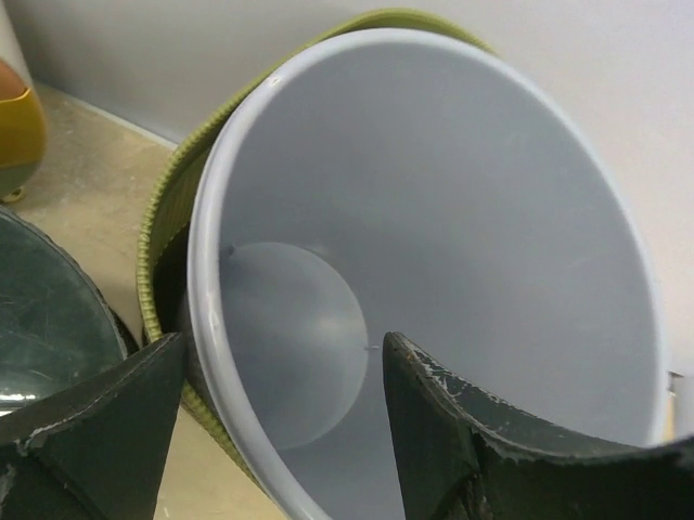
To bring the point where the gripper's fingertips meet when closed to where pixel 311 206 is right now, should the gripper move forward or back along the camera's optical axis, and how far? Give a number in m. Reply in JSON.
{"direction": "forward", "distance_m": 0.171}

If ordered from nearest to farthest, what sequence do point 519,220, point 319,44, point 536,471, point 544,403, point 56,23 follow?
1. point 536,471
2. point 319,44
3. point 544,403
4. point 519,220
5. point 56,23

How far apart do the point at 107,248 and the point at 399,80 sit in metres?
0.321

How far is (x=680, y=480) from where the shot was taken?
0.041 m

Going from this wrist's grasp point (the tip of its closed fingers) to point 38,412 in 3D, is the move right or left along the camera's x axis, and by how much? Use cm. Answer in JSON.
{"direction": "left", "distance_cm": 3.5}

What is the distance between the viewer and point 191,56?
0.385 meters

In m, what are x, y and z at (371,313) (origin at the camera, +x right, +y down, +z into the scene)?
(0.018, 0.041, 0.363)

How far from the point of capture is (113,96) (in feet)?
1.456

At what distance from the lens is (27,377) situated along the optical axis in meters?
0.146

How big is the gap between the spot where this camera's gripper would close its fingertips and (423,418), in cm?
5.8

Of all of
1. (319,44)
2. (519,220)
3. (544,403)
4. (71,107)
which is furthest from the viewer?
(71,107)

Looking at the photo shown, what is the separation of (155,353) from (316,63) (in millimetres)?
141

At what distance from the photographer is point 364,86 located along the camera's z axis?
23.7cm

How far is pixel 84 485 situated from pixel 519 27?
1.116 feet

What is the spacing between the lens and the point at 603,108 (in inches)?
14.00

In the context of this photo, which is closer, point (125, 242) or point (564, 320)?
point (564, 320)

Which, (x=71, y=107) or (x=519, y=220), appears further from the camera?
(x=71, y=107)

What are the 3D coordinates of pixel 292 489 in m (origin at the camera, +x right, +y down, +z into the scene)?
(-0.017, 0.072, 0.145)

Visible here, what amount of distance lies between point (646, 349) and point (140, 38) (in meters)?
0.420

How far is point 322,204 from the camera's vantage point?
318 millimetres

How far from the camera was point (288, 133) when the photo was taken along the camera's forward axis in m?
0.237

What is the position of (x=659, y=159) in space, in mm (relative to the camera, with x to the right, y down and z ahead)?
(246, -79, 387)

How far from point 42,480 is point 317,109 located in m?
0.205

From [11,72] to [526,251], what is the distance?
0.324 meters

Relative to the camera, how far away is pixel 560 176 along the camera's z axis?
281 millimetres

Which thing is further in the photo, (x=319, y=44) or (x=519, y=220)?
(x=519, y=220)

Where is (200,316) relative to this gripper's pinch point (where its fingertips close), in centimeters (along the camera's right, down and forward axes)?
(-2.9, -0.7, 0.3)
